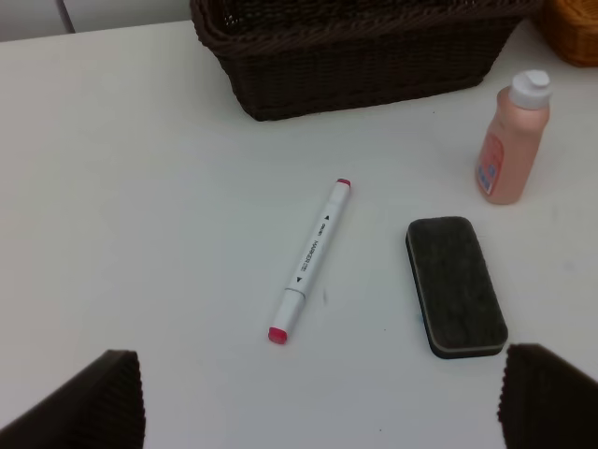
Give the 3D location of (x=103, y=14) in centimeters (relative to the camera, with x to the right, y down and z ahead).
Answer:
(-23.7, -25.1, 67.4)

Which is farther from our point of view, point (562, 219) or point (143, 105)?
point (143, 105)

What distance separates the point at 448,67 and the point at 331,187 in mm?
162

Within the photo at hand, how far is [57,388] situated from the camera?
1.319 feet

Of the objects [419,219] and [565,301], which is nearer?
[565,301]

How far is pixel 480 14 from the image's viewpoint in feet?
1.553

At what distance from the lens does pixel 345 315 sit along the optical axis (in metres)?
0.430

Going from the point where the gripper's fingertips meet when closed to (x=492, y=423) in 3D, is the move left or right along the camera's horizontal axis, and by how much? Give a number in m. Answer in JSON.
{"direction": "right", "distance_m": 0.122}

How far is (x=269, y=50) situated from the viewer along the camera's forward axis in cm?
46.2

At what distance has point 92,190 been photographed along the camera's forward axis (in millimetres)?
509

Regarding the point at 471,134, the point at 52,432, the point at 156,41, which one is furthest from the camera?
the point at 156,41

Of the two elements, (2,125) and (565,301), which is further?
(2,125)

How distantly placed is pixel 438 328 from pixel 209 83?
349 mm

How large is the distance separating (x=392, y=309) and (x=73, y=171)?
31.5 centimetres

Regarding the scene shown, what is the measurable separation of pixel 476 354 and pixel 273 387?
0.145m

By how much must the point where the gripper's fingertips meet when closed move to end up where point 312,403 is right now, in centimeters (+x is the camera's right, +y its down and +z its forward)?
(0.2, 9.0, 26.7)

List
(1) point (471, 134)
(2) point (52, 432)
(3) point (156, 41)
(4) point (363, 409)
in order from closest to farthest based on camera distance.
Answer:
(2) point (52, 432)
(4) point (363, 409)
(1) point (471, 134)
(3) point (156, 41)

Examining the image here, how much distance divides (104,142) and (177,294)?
0.622 ft

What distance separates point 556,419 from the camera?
0.323ft

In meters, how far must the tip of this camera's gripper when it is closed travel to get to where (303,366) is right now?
0.292

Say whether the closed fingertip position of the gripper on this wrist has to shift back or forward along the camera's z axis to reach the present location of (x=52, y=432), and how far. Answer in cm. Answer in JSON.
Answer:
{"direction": "back", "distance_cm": 3.6}

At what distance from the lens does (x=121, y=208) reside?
19.57 inches

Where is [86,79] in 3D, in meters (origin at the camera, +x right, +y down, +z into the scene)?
(-0.228, -0.155, 0.599)

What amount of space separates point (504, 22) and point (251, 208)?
27.2cm

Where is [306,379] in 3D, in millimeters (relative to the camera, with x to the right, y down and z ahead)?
(1, 107, 401)

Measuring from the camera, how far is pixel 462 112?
55.9 cm

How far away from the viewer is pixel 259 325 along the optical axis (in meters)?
0.427
